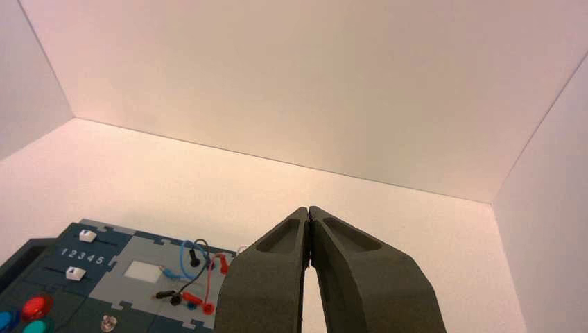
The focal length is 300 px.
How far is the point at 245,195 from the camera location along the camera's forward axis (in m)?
0.64

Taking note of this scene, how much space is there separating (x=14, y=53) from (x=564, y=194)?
111.8 cm

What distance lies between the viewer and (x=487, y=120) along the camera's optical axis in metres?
0.53

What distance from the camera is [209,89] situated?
26.09 inches

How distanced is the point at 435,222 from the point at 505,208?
0.13 meters

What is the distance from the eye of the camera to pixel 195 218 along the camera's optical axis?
0.59m

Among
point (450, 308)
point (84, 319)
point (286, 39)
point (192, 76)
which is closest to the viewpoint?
point (84, 319)

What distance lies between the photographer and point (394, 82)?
534mm

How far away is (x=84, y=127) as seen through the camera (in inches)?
32.44

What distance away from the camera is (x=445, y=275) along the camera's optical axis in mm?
500

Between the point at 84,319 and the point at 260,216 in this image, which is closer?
the point at 84,319

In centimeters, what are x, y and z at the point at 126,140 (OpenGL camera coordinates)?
(-44.0, 7.2, -78.1)

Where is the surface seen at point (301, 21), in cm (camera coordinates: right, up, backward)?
(1.7, 25.9, -51.9)

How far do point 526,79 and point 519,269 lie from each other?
31.2 centimetres

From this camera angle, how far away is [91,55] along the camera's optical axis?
2.318ft

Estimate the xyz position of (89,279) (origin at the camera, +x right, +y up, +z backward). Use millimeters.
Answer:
(-269, -149, -389)

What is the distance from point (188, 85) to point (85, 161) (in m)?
0.32

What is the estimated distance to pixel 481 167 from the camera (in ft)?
1.91

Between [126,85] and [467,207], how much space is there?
843mm

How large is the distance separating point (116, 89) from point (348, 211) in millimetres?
651

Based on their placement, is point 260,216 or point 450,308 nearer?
point 450,308

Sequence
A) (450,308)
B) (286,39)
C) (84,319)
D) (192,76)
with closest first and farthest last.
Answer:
(84,319), (450,308), (286,39), (192,76)

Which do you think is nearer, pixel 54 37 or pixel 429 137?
pixel 429 137
